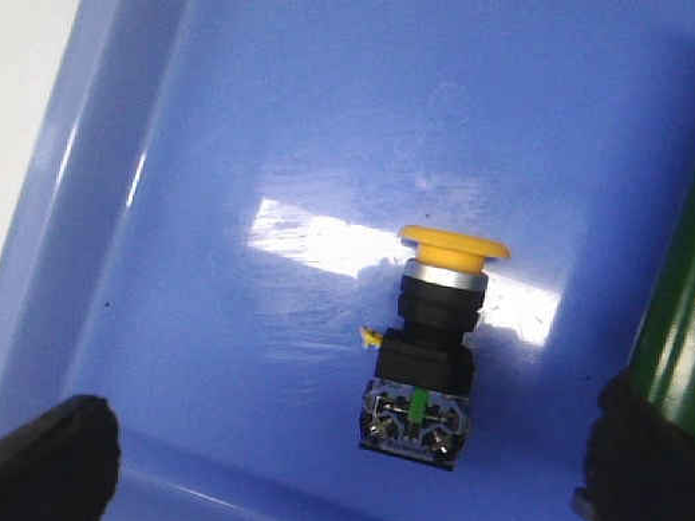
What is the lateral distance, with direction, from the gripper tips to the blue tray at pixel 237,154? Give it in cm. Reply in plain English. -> With respect to the gripper tips, the lateral displacement of the blue tray at pixel 237,154 is 4.1 centimetres to the left.
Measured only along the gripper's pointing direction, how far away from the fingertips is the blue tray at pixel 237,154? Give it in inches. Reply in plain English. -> The approach depth from the fingertips to the blue tray at pixel 237,154 is about 5.4 inches.
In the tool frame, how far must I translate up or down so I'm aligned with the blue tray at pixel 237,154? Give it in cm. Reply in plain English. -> In the tool frame, the vertical correction needed to align with the blue tray at pixel 237,154 is 3.7 centimetres up.
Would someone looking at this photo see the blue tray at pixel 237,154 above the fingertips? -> Yes.
